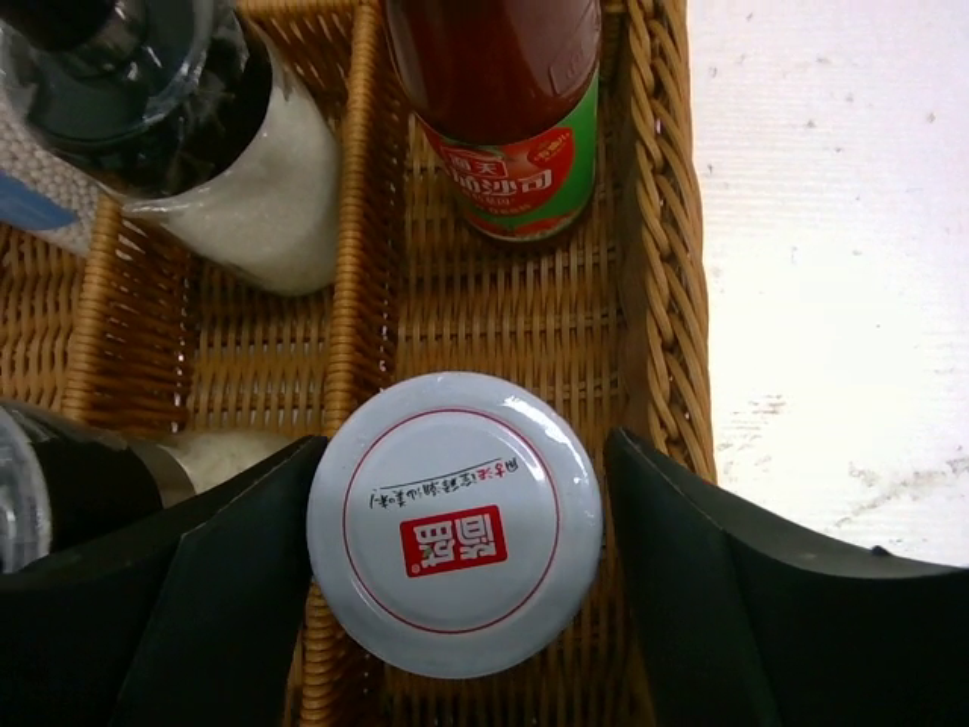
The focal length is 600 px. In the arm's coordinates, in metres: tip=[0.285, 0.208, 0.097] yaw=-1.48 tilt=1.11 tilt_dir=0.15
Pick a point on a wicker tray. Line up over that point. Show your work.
Wicker tray: pixel (666, 303)
Where the gripper would land: (467, 446)
Error right in the picture: about 0.055 m
Error up in the picture: about 0.041 m
Picture right, in the arm's axes = (cos(yaw), sin(yaw)) = (cos(-1.48), sin(-1.48)) = (0.091, -0.996)
Picture up, in the arm's axes = (-sin(yaw), cos(yaw)) = (0.996, 0.091)
Move = error right * picture right + error up * picture up = 0.055 * (0.091, -0.996) + 0.041 * (0.996, 0.091) = (0.046, -0.051) m
New position = tip + move = (0.285, 0.208) + (0.046, -0.051) = (0.331, 0.157) m
Length of the move = sqrt(0.046^2 + (-0.051)^2) = 0.069 m
Already lined up (within 0.02 m)? 0.069 >= 0.02, so no
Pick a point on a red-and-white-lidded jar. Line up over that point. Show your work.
Red-and-white-lidded jar: pixel (454, 523)
Where the gripper would land: (467, 446)
Error right in the picture: about 0.003 m
Error up in the picture: about -0.017 m
Picture right, in the arm's axes = (cos(yaw), sin(yaw)) = (cos(-1.48), sin(-1.48)) = (0.091, -0.996)
Picture up, in the arm's axes = (-sin(yaw), cos(yaw)) = (0.996, 0.091)
Move = error right * picture right + error up * picture up = 0.003 * (0.091, -0.996) + (-0.017) * (0.996, 0.091) = (-0.017, -0.005) m
New position = tip + move = (0.285, 0.208) + (-0.017, -0.005) = (0.268, 0.203) m
Length of the move = sqrt((-0.017)^2 + (-0.005)^2) = 0.018 m
Already lined up (within 0.02 m)? 0.018 < 0.02, so yes
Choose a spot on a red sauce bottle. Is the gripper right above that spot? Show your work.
Red sauce bottle: pixel (507, 121)
Where the gripper would land: (467, 446)
Error right in the picture: about 0.014 m
Error up in the picture: about 0.078 m
Picture right, in the arm's axes = (cos(yaw), sin(yaw)) = (cos(-1.48), sin(-1.48)) = (0.091, -0.996)
Picture up, in the arm's axes = (-sin(yaw), cos(yaw)) = (0.996, 0.091)
Move = error right * picture right + error up * picture up = 0.014 * (0.091, -0.996) + 0.078 * (0.996, 0.091) = (0.079, -0.007) m
New position = tip + move = (0.285, 0.208) + (0.079, -0.007) = (0.364, 0.201) m
Length of the move = sqrt(0.079^2 + (-0.007)^2) = 0.079 m
Lined up (within 0.02 m)? 0.079 >= 0.02, so no
